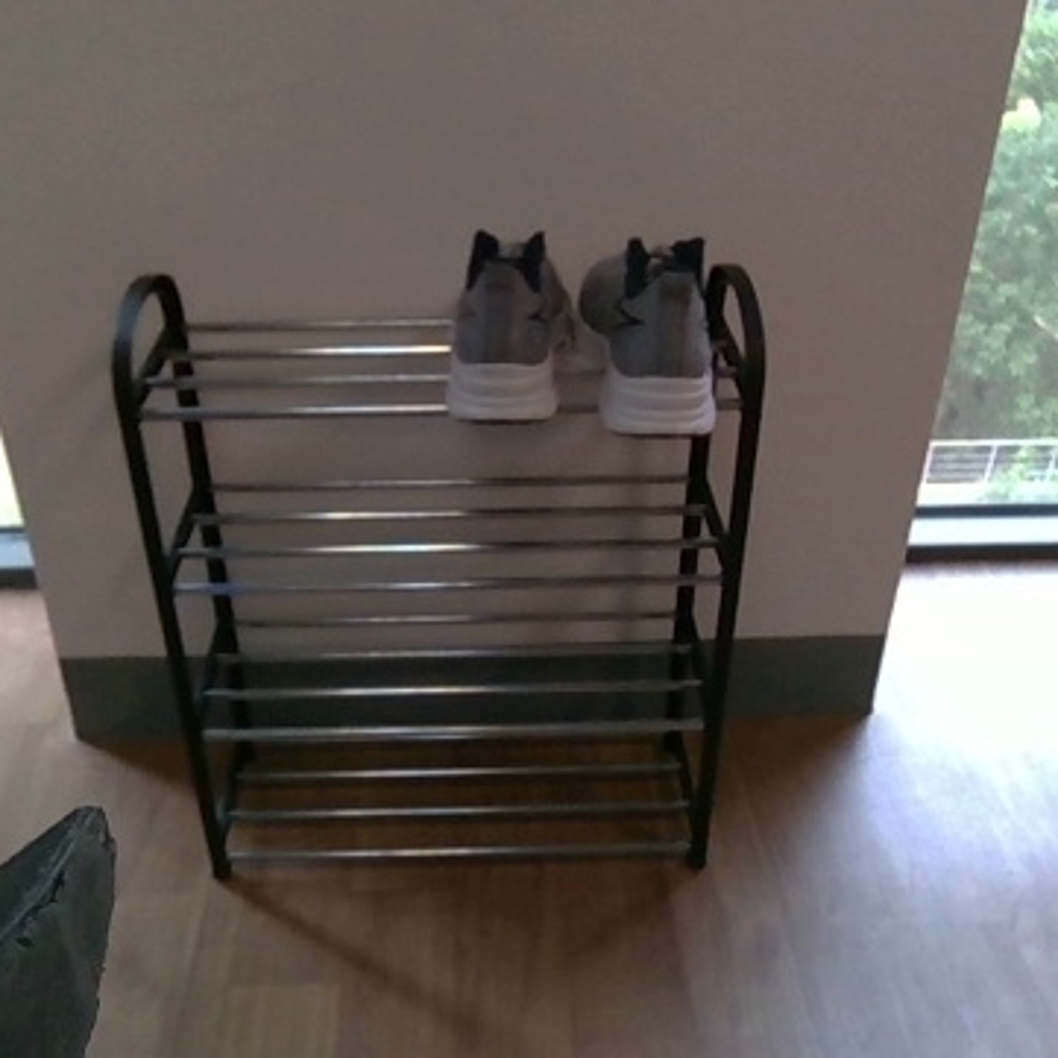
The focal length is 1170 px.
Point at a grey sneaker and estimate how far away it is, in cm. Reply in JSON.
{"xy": [643, 297], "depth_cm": 83.9}
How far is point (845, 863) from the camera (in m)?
1.121
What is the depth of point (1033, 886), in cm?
110.1
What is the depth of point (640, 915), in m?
1.061
